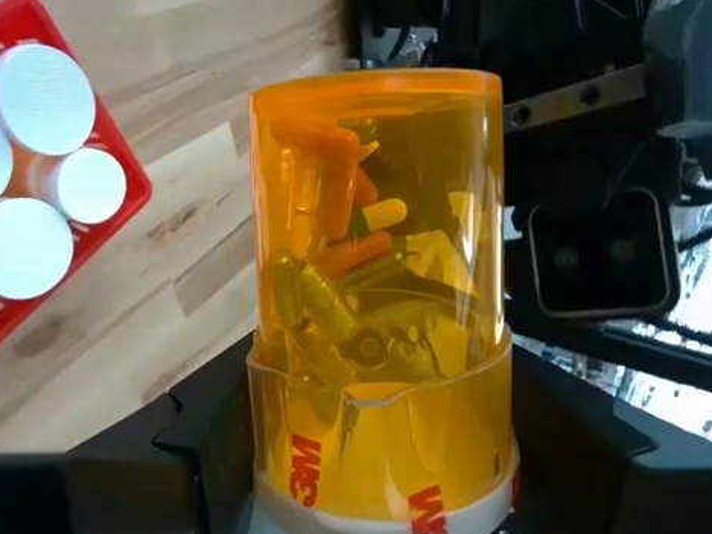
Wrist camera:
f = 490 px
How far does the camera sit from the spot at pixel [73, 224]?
around 253 mm
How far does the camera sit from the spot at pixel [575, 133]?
around 158 mm
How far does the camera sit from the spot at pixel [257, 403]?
around 78 mm
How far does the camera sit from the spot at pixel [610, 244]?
around 178 mm
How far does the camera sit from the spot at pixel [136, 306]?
around 360 mm
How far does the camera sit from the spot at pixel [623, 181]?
around 171 mm
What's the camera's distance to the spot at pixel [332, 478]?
around 70 mm
